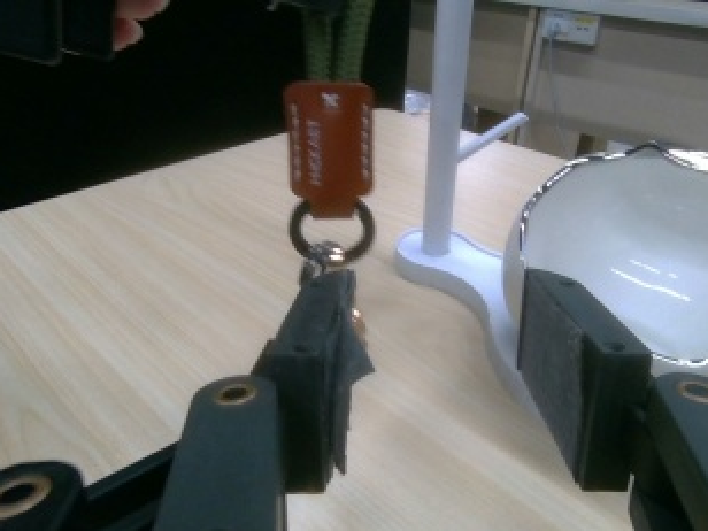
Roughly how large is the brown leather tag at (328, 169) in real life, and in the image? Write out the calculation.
Physical span ≈ 3.7 cm
Edge pixels: (328, 83), (328, 217)
Apparent span = 217 - 83 = 134 px
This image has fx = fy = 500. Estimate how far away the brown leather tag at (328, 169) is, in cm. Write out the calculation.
Depth = focal length · physical span / apparent span = 500 · 3.7 / 134 = 13.8 cm
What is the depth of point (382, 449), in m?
0.231
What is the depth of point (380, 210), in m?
0.420
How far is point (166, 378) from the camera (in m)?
0.262
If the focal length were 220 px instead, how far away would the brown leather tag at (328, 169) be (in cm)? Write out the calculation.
Depth = focal length · physical span / apparent span = 220 · 3.7 / 134 = 6.1 cm
